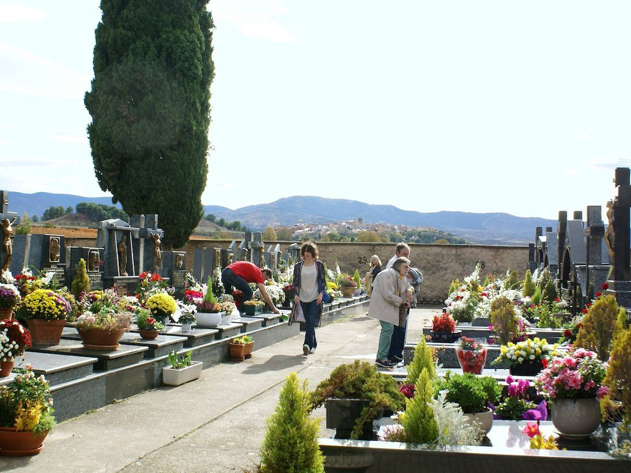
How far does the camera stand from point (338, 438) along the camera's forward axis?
450 cm

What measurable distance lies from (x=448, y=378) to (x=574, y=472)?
1452 millimetres

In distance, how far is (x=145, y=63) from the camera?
21282 millimetres

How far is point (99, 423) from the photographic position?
6.18 m

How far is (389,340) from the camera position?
341 inches

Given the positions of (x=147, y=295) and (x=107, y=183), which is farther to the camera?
(x=107, y=183)

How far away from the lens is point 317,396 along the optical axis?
187 inches

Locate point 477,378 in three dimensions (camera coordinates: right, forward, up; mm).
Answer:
(1386, 5385, -1212)

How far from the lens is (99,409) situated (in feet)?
22.0

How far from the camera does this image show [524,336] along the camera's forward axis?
32.2 feet

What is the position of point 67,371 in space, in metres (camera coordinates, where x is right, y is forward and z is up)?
(-2.51, 6.34, -1.37)

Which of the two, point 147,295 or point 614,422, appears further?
point 147,295

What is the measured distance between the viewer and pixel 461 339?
753cm

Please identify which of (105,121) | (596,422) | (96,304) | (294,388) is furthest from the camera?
(105,121)

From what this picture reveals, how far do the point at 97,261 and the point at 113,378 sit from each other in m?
5.75

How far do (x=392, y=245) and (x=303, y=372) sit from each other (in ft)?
61.7

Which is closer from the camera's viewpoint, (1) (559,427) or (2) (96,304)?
(1) (559,427)

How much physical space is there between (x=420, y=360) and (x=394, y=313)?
345 cm

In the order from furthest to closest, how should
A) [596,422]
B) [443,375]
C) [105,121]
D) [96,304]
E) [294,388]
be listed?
1. [105,121]
2. [96,304]
3. [443,375]
4. [596,422]
5. [294,388]

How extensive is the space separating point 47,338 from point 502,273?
2234cm

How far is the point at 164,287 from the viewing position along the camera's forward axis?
486 inches

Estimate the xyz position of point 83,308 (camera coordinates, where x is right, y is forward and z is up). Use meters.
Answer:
(-3.36, 9.12, -1.05)

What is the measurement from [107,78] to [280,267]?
29.2ft
